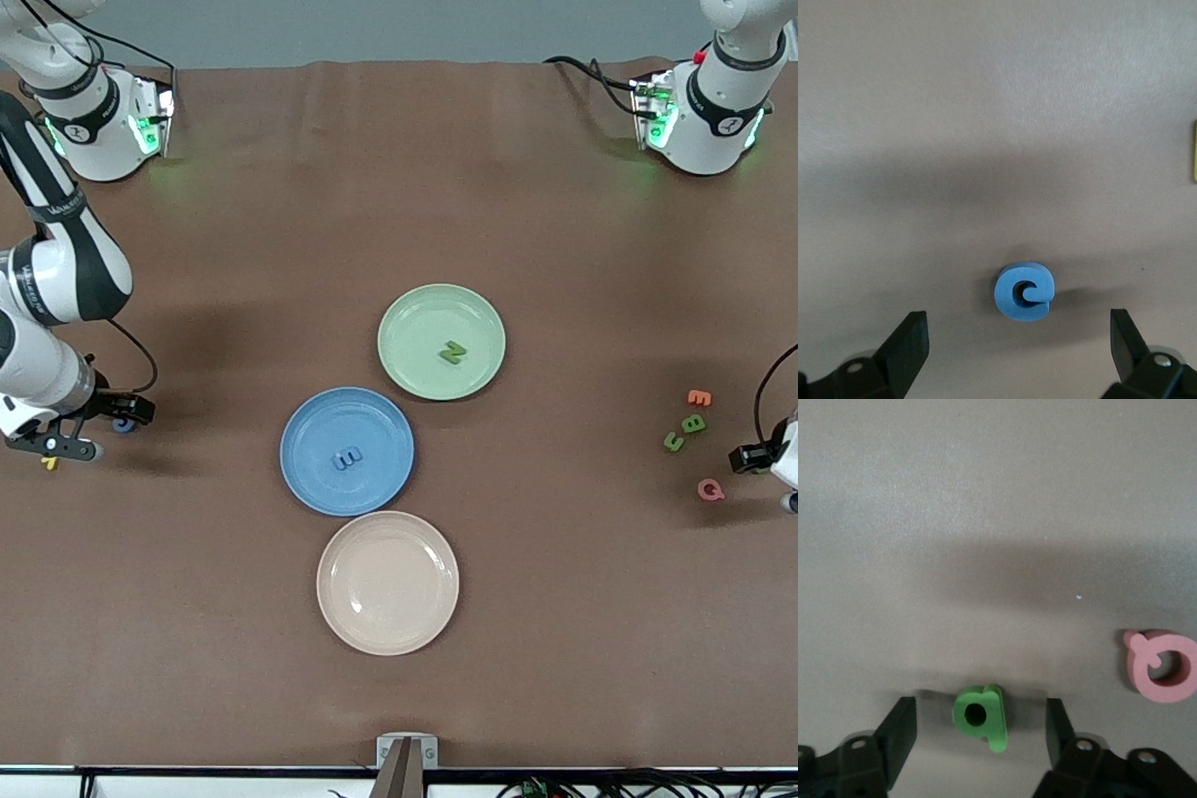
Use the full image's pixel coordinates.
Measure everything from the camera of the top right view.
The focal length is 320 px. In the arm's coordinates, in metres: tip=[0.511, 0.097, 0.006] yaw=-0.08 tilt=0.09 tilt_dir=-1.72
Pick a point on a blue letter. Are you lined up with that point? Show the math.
Blue letter: at (1024, 291)
Going straight down, the gripper lands at: (1019, 311)
Offset right in the image ~ 0.003 m
Offset up in the image ~ 0.012 m
Image right, in the arm's axes = (cos(yaw), sin(yaw)) = (cos(-0.08), sin(-0.08)) = (0.997, -0.080)
Image up, in the arm's axes = (-sin(yaw), cos(yaw)) = (0.080, 0.997)
Move = offset right * image right + offset up * image up = 0.003 * (0.997, -0.080) + 0.012 * (0.080, 0.997) = (0.004, 0.012) m
Target = tip + move = (0.511, 0.097) + (0.004, 0.012) = (0.515, 0.109) m
Distance to move = sqrt(0.004**2 + 0.012**2) = 0.013 m
Lined up (within 0.02 m)? 0.013 < 0.02, so yes
